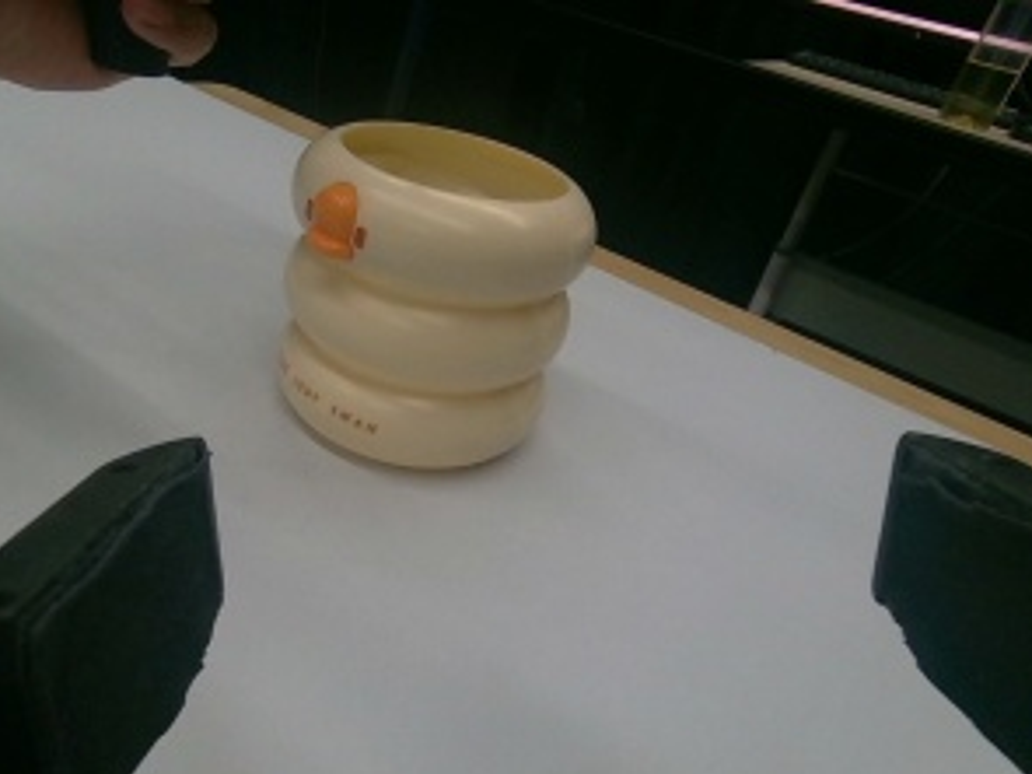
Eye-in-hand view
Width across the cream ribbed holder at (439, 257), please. 95mm
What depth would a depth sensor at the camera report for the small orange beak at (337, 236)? 224mm
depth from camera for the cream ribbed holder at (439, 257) 222mm
